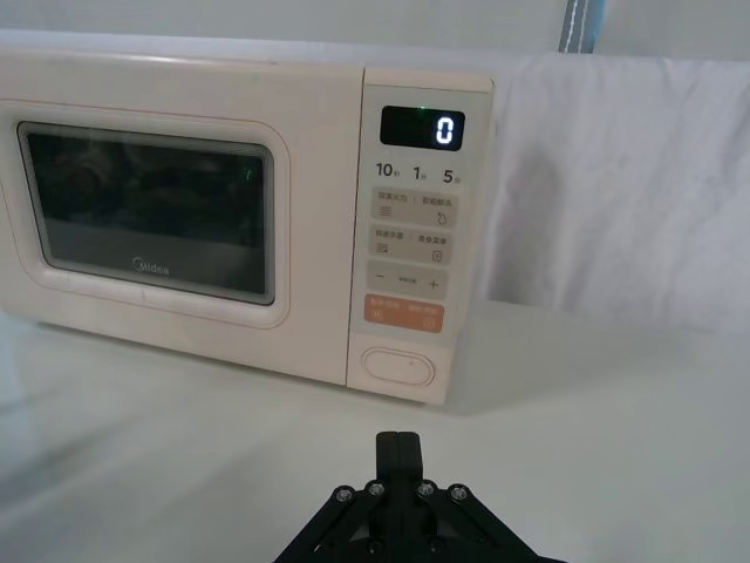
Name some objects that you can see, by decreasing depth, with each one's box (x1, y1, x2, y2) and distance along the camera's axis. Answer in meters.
1. white cloth curtain: [480, 55, 750, 334], 0.592 m
2. white microwave oven: [0, 32, 495, 403], 0.333 m

